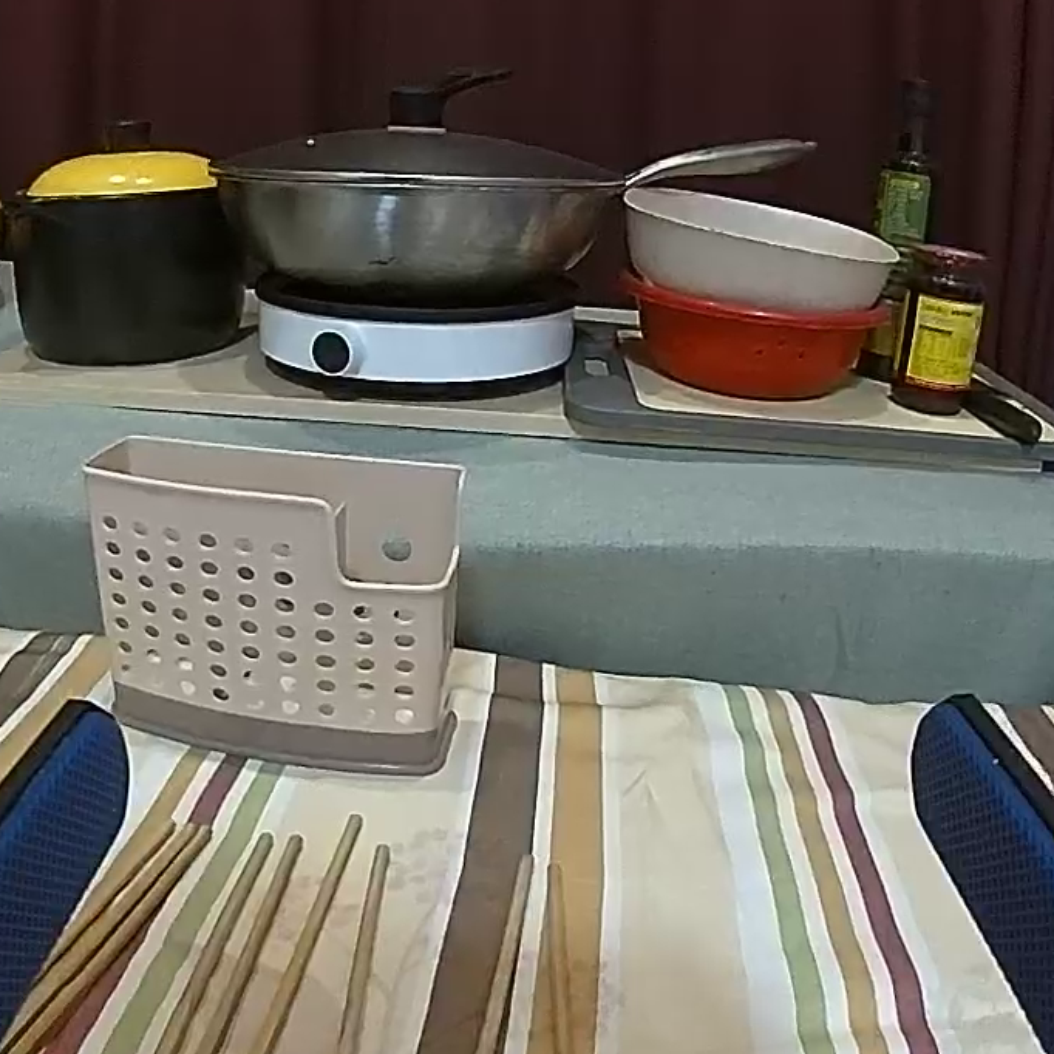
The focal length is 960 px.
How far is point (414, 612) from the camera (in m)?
0.43
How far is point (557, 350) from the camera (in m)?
0.72
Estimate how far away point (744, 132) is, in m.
1.03
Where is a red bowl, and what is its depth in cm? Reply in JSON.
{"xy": [722, 348], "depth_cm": 68.9}
